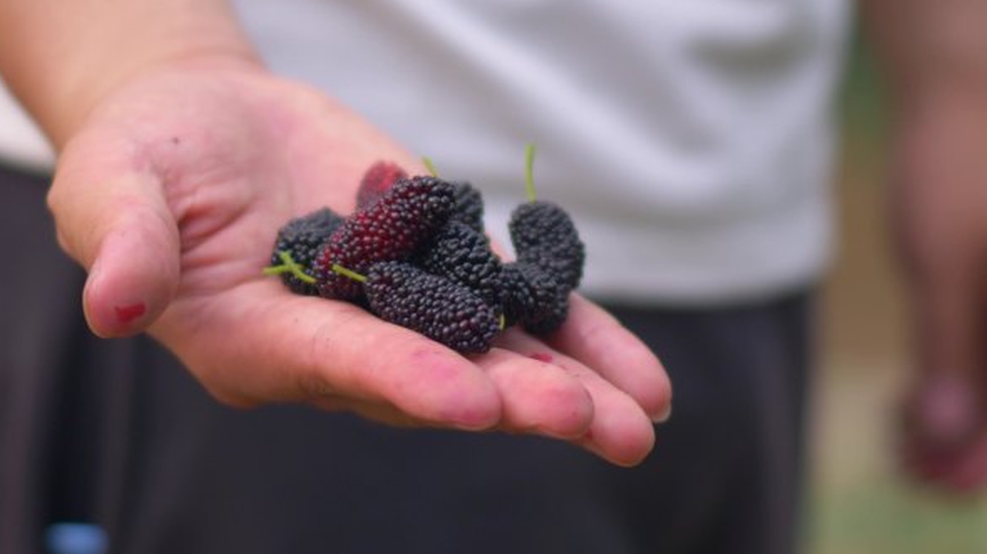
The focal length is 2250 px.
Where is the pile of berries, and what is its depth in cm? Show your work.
Position in the image: (435, 260)
Edges: (278, 240), (579, 277)
Apparent size = √((579 - 278)² + (277 - 240)²) = 303 px
Actual size ≈ 6.2 cm
Depth = focal length · actual size / apparent size = 2250 · 6.2 / 303 = 46.0 cm
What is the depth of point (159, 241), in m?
0.406
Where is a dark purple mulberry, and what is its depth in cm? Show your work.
Position in the image: (383, 233)
Edges: (317, 285), (449, 183)
Apparent size = √((449 - 317)² + (285 - 183)²) = 167 px
Actual size ≈ 3.4 cm
Depth = focal length · actual size / apparent size = 2250 · 3.4 / 167 = 45.8 cm
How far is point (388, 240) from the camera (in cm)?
46.6
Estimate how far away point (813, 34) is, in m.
0.572
